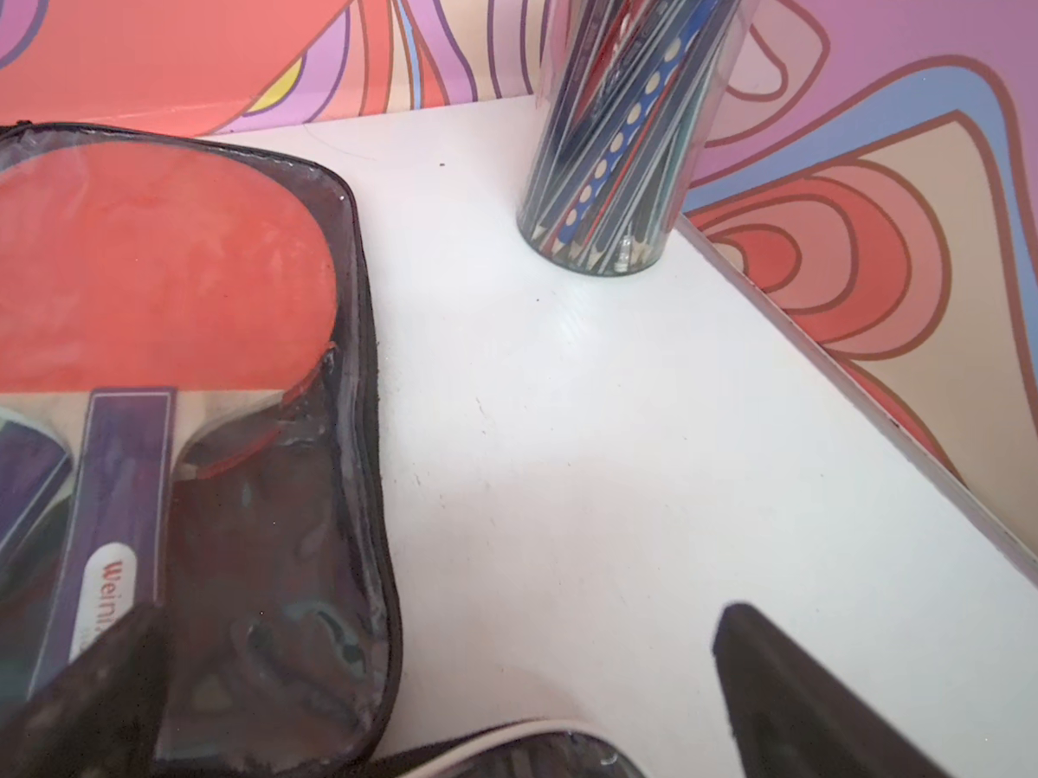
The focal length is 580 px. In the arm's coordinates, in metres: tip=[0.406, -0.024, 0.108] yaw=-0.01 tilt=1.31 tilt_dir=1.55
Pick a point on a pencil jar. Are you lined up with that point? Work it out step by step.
Pencil jar: pixel (635, 93)
Where the gripper would land if lowered straight down: (424, 750)
Offset right in the image ≈ 0.083 m
Offset up in the image ≈ 0.212 m
Image right, in the arm's axes = (cos(yaw), sin(yaw)) = (cos(-0.01), sin(-0.01)) = (1.000, -0.010)
Image up, in the arm's axes = (-sin(yaw), cos(yaw)) = (0.010, 1.000)
Move = offset right × image right + offset up × image up = 0.083 × (1.000, -0.010) + 0.212 × (0.010, 1.000) = (0.085, 0.211) m
Goal = tip + move = (0.406, -0.024) + (0.085, 0.211) = (0.491, 0.187) m
Distance to move = √(0.085² + 0.211²) = 0.227 m
Lined up (within 0.02 m)? 0.227 ≥ 0.02, so no
